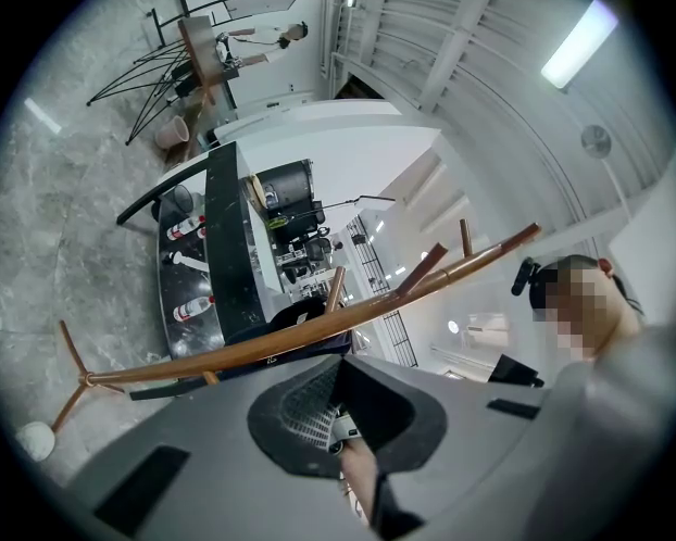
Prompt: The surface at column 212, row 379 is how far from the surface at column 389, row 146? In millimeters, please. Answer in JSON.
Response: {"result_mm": 2265}

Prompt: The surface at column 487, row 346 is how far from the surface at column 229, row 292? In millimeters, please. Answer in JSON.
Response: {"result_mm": 6613}

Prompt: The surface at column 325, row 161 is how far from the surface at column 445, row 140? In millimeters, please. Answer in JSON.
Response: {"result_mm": 1356}

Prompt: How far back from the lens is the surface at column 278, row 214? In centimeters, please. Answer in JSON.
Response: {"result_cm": 201.4}

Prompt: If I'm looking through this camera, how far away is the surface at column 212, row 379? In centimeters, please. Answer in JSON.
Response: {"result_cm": 18.4}

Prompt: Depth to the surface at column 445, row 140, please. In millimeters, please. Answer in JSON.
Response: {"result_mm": 1332}

